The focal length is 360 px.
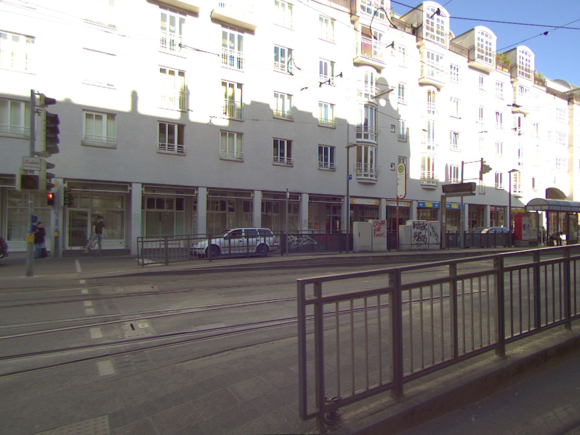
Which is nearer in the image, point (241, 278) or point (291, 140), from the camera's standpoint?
point (241, 278)

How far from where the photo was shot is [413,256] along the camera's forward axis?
47.3ft

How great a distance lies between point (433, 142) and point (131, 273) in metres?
26.2

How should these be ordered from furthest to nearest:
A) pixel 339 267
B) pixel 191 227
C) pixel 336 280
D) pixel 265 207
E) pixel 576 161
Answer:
pixel 576 161 → pixel 265 207 → pixel 191 227 → pixel 339 267 → pixel 336 280

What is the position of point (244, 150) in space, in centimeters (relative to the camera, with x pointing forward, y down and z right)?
(2072, -369, -262)

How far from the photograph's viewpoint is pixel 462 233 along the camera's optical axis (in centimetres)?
1965

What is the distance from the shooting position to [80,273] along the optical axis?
1100 centimetres

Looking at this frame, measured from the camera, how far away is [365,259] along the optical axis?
43.5 ft

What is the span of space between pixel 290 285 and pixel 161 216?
15.0m

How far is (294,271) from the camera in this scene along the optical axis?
35.7 feet

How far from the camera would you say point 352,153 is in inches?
974

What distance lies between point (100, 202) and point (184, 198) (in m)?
4.55

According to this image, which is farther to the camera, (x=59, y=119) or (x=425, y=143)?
(x=425, y=143)

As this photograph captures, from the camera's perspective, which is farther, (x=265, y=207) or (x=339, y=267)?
(x=265, y=207)

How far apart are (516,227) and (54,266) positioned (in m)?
23.9

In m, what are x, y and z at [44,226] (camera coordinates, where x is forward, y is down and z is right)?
(18.87, 0.47, -12.81)

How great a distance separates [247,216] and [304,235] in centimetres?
1016

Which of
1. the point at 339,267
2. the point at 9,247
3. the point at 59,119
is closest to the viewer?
the point at 339,267

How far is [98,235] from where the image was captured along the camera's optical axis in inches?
676

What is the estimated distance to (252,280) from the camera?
30.8 ft

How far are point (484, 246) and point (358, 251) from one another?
24.8ft

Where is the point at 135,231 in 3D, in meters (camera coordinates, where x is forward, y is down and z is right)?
(17.88, 0.69, -7.69)

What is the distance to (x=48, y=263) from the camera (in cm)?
1382
